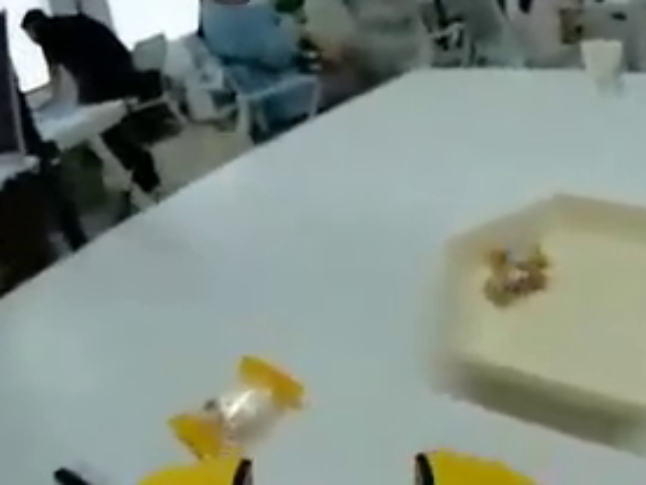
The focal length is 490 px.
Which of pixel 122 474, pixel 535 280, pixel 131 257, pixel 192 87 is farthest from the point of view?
pixel 192 87

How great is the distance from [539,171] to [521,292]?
0.223 meters

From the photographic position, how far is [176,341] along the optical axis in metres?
0.370

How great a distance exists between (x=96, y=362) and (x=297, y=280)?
182 millimetres

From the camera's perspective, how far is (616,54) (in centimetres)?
65.0

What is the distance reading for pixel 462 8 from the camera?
205.2cm

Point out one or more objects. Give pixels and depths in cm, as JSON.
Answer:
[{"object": "container", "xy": [607, 308], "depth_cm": 28.2}]

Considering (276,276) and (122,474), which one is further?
(276,276)

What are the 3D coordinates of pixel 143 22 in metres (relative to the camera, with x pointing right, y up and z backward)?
(-1.846, 2.232, -4.450)

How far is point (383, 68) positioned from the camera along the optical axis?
2.094 metres

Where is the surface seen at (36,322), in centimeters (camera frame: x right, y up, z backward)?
(-29.7, -8.5, -44.6)

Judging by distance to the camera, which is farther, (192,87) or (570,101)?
(192,87)

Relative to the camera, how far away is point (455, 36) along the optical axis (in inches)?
88.65

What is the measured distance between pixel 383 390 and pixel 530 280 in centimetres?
12.9

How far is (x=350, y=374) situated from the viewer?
301 mm

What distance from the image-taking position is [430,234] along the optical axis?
16.80 inches

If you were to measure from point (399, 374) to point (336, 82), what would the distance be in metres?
1.830

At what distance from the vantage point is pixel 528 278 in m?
0.321
